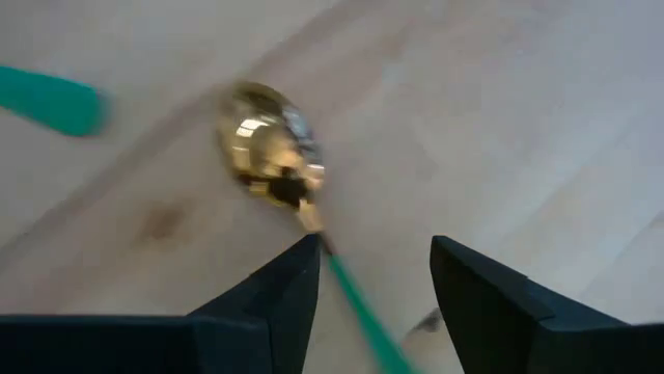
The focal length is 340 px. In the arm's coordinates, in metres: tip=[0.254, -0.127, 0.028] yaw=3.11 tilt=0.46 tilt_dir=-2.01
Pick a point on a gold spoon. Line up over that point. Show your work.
Gold spoon: pixel (272, 147)
Where the gripper would land: (346, 241)
Offset right in the picture ≈ -0.030 m
Offset up in the picture ≈ 0.037 m
Picture right, in the arm's axes = (cos(yaw), sin(yaw)) = (cos(3.11), sin(3.11)) = (-1.000, 0.032)
Picture up, in the arm's axes = (-sin(yaw), cos(yaw)) = (-0.032, -1.000)
Move = offset right × picture right + offset up × picture up = -0.030 × (-1.000, 0.032) + 0.037 × (-0.032, -1.000) = (0.029, -0.038) m
Goal = tip + move = (0.254, -0.127) + (0.029, -0.038) = (0.283, -0.165) m
Length of the move = √(0.029² + (-0.038)²) = 0.048 m
Lined up to begin with (within 0.02 m)? 0.048 ≥ 0.02, so no
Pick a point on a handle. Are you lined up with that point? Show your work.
Handle: pixel (353, 296)
Where the gripper would land: (346, 241)
Offset right in the picture ≈ 0.004 m
Offset up in the picture ≈ -0.023 m
Picture right, in the arm's axes = (cos(yaw), sin(yaw)) = (cos(3.11), sin(3.11)) = (-1.000, 0.032)
Picture up, in the arm's axes = (-sin(yaw), cos(yaw)) = (-0.032, -1.000)
Move = offset right × picture right + offset up × picture up = 0.004 × (-1.000, 0.032) + (-0.023) × (-0.032, -1.000) = (-0.003, 0.023) m
Goal = tip + move = (0.254, -0.127) + (-0.003, 0.023) = (0.251, -0.104) m
Length of the move = √((-0.003)² + 0.023²) = 0.023 m
Lined up (within 0.02 m)? 0.023 ≥ 0.02, so no
